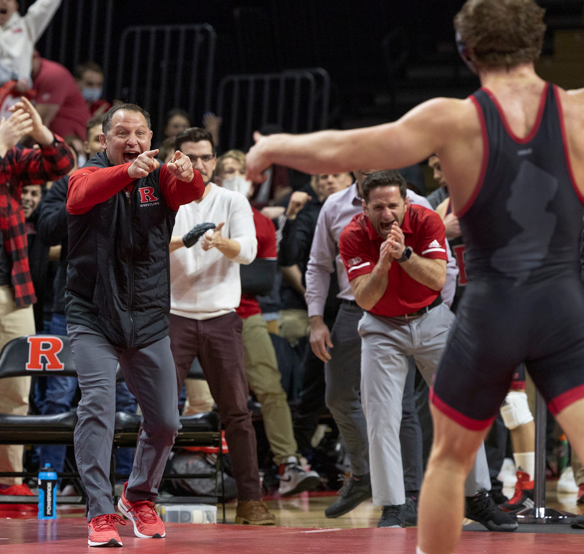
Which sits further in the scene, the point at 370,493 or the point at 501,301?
the point at 370,493

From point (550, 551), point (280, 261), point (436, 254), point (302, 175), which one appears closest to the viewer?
point (550, 551)

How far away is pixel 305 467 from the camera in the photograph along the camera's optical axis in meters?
12.0

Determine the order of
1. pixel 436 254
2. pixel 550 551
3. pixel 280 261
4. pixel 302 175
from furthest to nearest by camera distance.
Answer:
pixel 302 175, pixel 280 261, pixel 436 254, pixel 550 551

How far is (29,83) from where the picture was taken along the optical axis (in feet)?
50.5

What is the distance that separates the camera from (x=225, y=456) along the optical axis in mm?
11953

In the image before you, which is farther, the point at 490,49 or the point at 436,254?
the point at 436,254

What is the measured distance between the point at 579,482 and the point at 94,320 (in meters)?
4.17

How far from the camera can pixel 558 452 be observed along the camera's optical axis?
540 inches

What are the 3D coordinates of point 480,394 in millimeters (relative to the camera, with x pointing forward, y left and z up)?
(4794, -490, -305)

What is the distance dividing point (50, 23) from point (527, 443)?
13.2 metres

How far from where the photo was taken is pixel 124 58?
2267cm

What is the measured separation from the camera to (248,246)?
9595 mm

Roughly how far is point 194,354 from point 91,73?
870 cm

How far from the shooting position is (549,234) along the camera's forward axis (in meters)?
4.84

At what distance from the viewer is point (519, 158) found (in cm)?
478

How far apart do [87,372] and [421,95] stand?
48.9 feet

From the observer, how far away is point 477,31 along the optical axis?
4945mm

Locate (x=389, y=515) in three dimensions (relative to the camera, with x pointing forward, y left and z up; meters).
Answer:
(8.75, -0.46, -1.13)

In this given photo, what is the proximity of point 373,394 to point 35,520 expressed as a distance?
1.79 meters

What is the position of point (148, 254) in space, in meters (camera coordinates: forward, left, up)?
(7.76, 0.61, 0.10)

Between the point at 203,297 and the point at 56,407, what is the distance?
81.1 inches

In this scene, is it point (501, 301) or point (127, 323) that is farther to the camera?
point (127, 323)
